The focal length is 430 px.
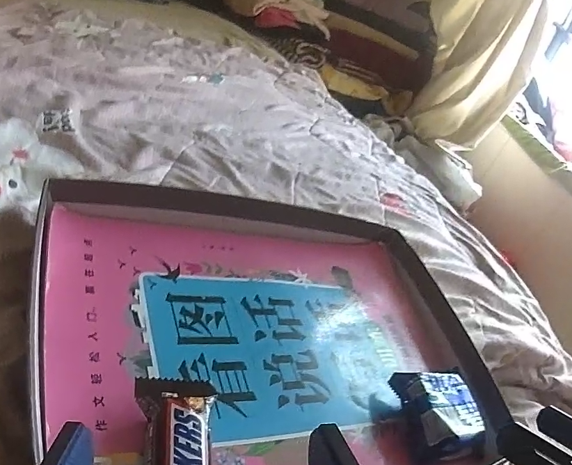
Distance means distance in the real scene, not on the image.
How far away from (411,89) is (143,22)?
1.38 m

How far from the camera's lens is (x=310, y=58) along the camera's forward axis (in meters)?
1.58

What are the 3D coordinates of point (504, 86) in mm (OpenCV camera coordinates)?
(912, -632, 1548)

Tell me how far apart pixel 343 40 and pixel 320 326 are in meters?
1.70

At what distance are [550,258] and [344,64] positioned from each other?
1.15 meters

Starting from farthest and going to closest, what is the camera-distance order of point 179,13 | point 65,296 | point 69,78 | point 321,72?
point 321,72
point 179,13
point 69,78
point 65,296

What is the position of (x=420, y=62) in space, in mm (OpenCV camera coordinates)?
(648, -806, 1844)

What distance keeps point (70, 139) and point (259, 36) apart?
141.7 centimetres

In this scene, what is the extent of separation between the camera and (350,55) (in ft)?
5.73

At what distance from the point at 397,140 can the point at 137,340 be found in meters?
1.57

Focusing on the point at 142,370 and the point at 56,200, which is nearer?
the point at 142,370

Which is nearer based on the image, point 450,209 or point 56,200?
point 56,200

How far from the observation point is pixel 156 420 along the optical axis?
0.17 metres

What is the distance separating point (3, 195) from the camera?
24.2 centimetres

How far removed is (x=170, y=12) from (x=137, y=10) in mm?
174

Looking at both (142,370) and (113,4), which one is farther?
(113,4)

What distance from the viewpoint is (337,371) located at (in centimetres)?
26.0

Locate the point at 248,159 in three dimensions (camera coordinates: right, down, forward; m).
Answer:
(-0.039, -0.081, 0.472)

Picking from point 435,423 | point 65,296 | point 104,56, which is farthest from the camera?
point 104,56

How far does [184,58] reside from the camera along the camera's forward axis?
2.408 ft

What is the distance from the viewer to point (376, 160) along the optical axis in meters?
0.71

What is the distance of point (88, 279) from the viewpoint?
0.23 m

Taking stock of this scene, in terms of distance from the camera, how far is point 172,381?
0.18 meters
